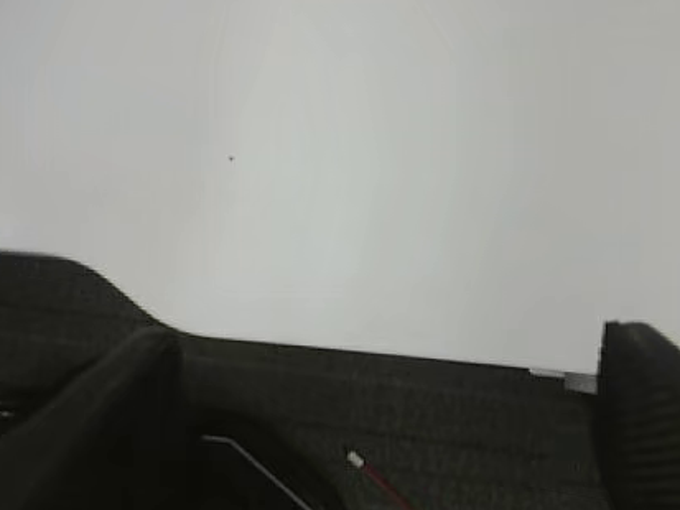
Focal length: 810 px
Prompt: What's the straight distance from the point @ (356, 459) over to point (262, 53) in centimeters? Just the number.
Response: 67.3

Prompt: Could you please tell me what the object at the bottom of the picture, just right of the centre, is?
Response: It is a thin red item with a white tip, possibly a wire or cable.

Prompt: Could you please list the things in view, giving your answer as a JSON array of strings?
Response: ["white surface", "dark textured material", "two dark gripper fingers", "thin red item with a white tip", "thin pale bent wire-like item", "small pale pieces at the edge of the white surface"]

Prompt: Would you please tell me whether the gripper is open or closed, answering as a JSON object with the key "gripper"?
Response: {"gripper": "open"}

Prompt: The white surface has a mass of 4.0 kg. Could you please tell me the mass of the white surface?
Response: The white surface has a mass of 4.0 kg.

